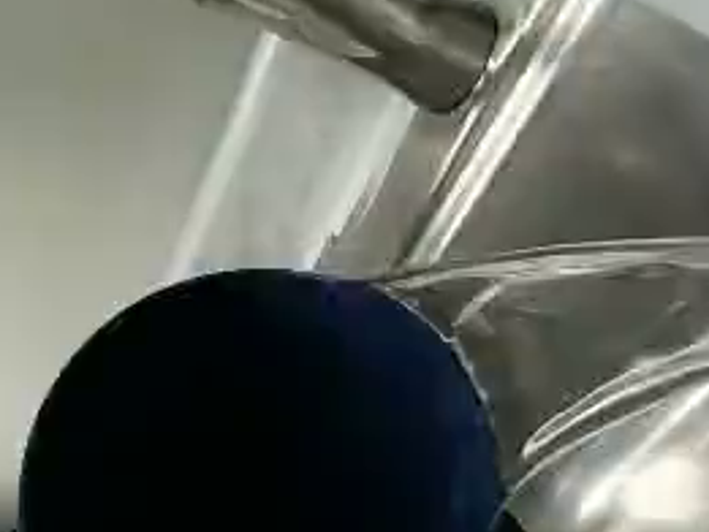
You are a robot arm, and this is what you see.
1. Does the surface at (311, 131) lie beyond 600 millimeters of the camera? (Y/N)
N
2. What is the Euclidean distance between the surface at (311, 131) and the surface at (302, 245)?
83 millimeters
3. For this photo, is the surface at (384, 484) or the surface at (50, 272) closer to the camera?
the surface at (384, 484)
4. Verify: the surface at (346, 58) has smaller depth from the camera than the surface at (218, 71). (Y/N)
Y
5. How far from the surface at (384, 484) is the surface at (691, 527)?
363 millimeters
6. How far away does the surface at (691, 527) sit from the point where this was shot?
423 millimeters
